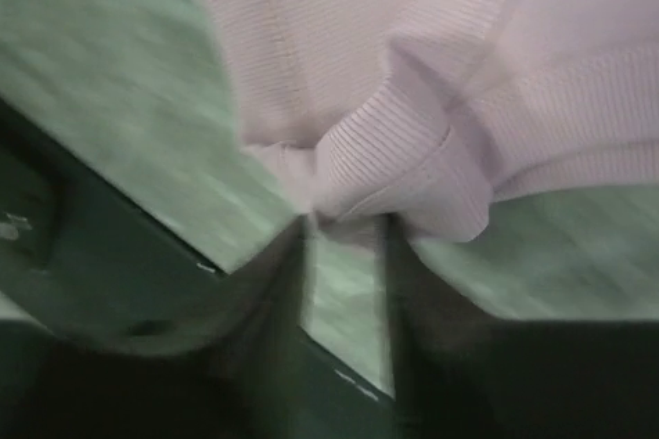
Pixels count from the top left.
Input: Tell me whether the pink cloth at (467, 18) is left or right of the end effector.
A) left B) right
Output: B
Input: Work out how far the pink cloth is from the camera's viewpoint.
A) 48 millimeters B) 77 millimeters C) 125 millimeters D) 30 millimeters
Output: C
